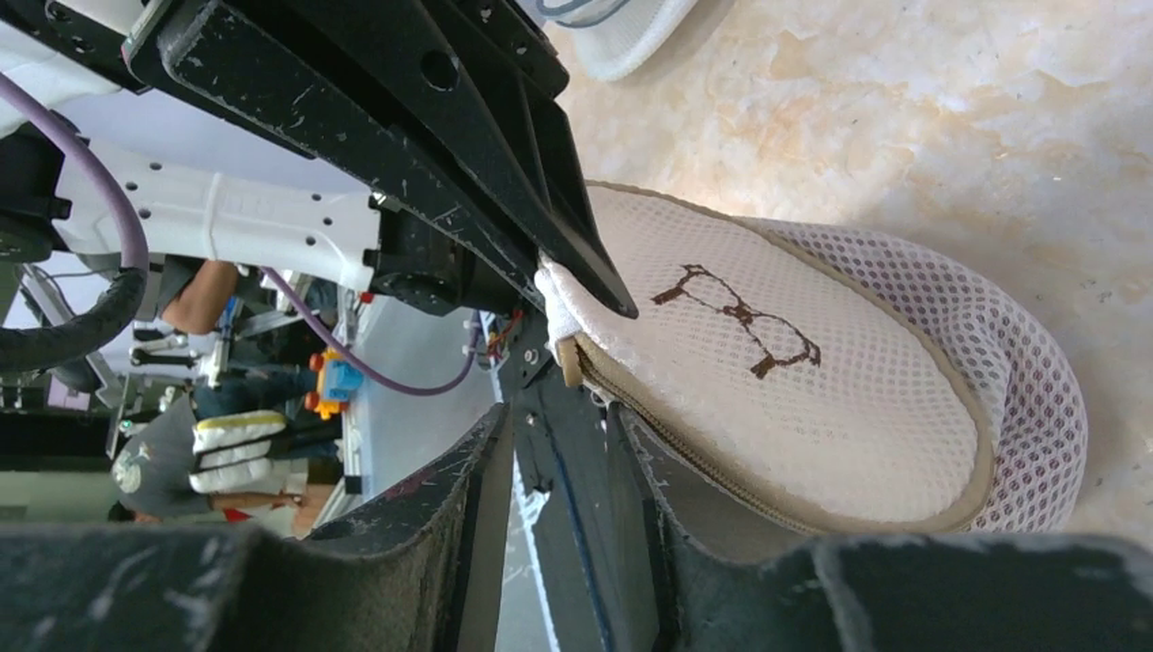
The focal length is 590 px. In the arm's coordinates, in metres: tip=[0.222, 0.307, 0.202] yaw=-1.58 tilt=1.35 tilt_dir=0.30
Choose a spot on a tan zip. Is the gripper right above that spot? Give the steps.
Tan zip: at (574, 360)
Going straight down, the gripper lands at: (905, 460)
Error right in the image ≈ 0.014 m, after correcting for the viewing angle (in raw pixels, the point is left of the landing spot)
Error up in the image ≈ 0.009 m
Image right, in the arm's axes = (cos(yaw), sin(yaw)) = (cos(-1.58), sin(-1.58)) = (-0.009, -1.000)
Image up, in the arm's axes = (-sin(yaw), cos(yaw)) = (1.000, -0.009)
Move = error right * image right + error up * image up = 0.014 * (-0.009, -1.000) + 0.009 * (1.000, -0.009) = (0.009, -0.014) m
New position = tip + move = (0.222, 0.307) + (0.009, -0.014) = (0.231, 0.293) m
Distance to move = sqrt(0.009^2 + (-0.014)^2) = 0.017 m
Lined up (within 0.02 m)? 0.017 < 0.02, so yes
